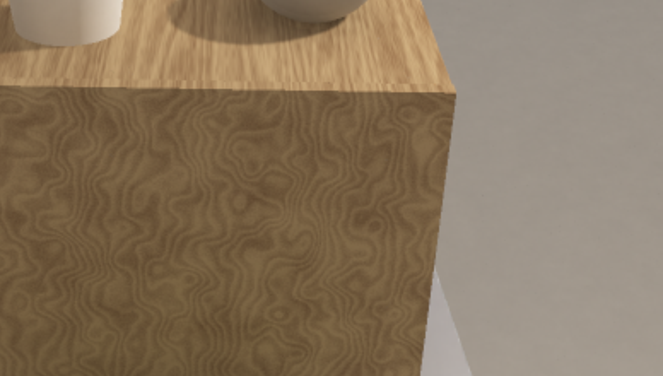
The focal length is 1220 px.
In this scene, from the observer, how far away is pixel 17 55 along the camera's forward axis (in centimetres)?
68.7

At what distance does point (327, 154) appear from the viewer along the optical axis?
0.688m

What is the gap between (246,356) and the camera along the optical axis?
75.6 centimetres

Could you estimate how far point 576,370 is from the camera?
2.357 meters

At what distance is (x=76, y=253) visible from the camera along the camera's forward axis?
2.324 feet

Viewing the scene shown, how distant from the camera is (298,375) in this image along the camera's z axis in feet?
2.513

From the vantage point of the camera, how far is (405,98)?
2.213 ft
